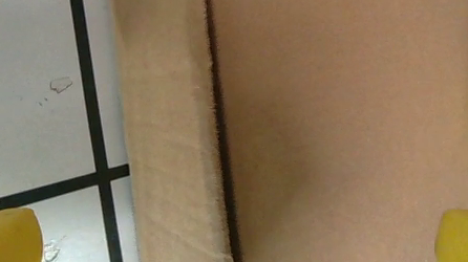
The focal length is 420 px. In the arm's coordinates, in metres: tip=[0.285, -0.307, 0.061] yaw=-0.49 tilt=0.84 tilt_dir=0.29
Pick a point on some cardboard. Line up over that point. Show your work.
Cardboard: pixel (303, 27)
Spot straight below the gripper: (220, 223)
Offset right in the picture ~ 0.027 m
Offset up in the picture ~ 0.051 m
Picture right, in the arm's axes = (cos(yaw), sin(yaw)) = (cos(-0.49), sin(-0.49)) = (0.882, -0.471)
Picture up, in the arm's axes = (-sin(yaw), cos(yaw)) = (0.471, 0.882)
Move = offset right * picture right + offset up * picture up = 0.027 * (0.882, -0.471) + 0.051 * (0.471, 0.882) = (0.048, 0.032) m
New position = tip + move = (0.285, -0.307) + (0.048, 0.032) = (0.333, -0.275) m
Length of the move = sqrt(0.048**2 + 0.032**2) = 0.058 m
Lined up before moving (within 0.02 m)? 0.058 >= 0.02, so no
